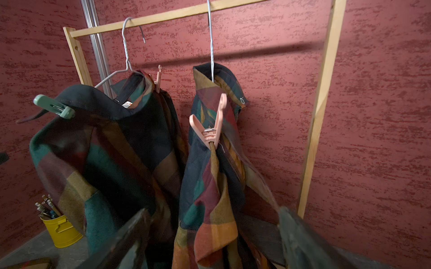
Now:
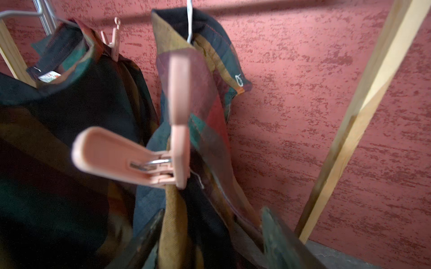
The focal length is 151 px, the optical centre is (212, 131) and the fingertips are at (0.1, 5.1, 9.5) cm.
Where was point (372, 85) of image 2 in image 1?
[318, 96]
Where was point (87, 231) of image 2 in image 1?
[146, 203]
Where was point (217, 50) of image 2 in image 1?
[228, 84]
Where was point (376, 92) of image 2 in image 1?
[322, 101]
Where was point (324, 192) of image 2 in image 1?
[305, 181]
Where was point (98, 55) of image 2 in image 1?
[152, 90]
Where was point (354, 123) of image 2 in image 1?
[314, 123]
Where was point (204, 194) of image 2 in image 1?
[225, 156]
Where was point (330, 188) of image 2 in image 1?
[308, 177]
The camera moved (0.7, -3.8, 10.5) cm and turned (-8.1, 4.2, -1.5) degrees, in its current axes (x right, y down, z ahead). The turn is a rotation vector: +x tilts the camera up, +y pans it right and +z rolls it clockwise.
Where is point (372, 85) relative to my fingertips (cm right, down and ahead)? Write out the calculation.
Match in image 1: (318, 96)
Lens distortion: small
Without the rotation = (318, 96) rotated by (8.1, -4.2, 1.5) degrees = (307, 78)
Disparity in x = 307 - 372 = -65 px
Pixels from centre = 307 - 212 = 95 px
Depth = (focal length * move right - pixels from centre * move ahead) / disparity = (151 * 0.7 - 95 * 10.5) / (-65) = (105.7 - 997.5) / (-65) = -891.8 / (-65) = 13.7 cm
Right of the camera ≈ 14.5 cm
Down from the camera ≈ -3.9 cm
From the fingertips = (right, down, depth) - fingertips = (14.5, -3.9, 13.7) - (0.1, 5.1, 9.5) = (14.4, -9.0, 4.2) cm
If I closed now, would that point be between the fingertips? no
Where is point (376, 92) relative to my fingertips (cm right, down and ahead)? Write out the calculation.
Match in image 1: (322, 101)
Lens distortion: small
Without the rotation = (322, 101) rotated by (8.1, -4.2, 1.5) degrees = (310, 83)
Disparity in x = 310 - 376 = -66 px
Pixels from centre = 310 - 212 = 98 px
Depth = (focal length * move right - pixels from centre * move ahead) / disparity = (151 * 0.7 - 98 * 10.5) / (-66) = (105.7 - 1029) / (-66) = -923.3 / (-66) = 14.0 cm
Right of the camera ≈ 15.3 cm
Down from the camera ≈ -3.4 cm
From the fingertips = (right, down, depth) - fingertips = (15.3, -3.4, 14.0) - (0.1, 5.1, 9.5) = (15.2, -8.5, 4.5) cm
If I closed now, would that point be between the fingertips? no
